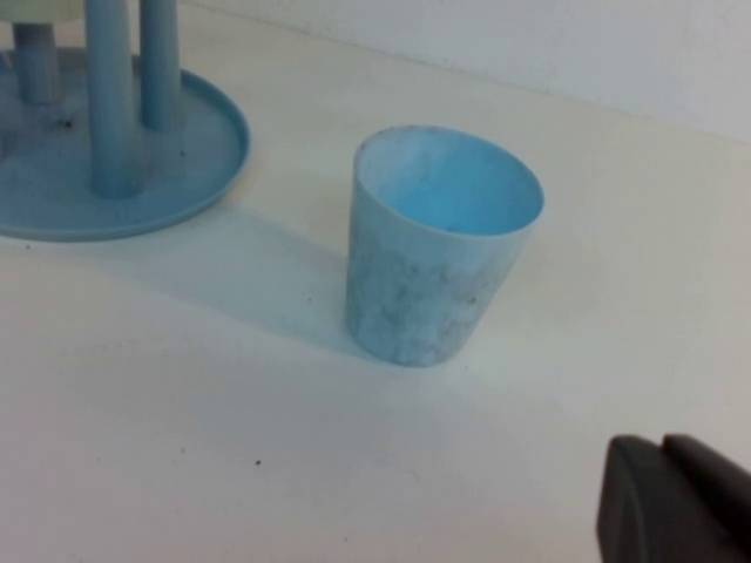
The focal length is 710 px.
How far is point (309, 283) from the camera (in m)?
0.36
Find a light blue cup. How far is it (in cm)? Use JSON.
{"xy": [437, 251], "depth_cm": 26.6}
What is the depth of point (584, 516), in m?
0.29
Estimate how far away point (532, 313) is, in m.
0.38
